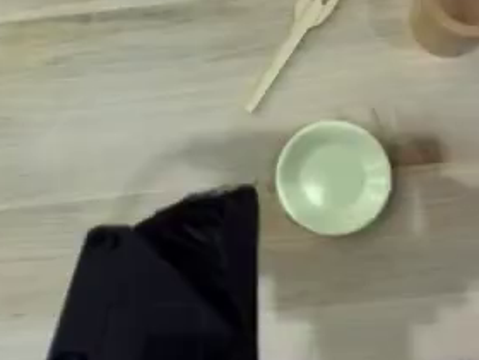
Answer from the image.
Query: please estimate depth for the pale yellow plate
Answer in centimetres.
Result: 43.9 centimeters.
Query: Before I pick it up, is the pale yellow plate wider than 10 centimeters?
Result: No.
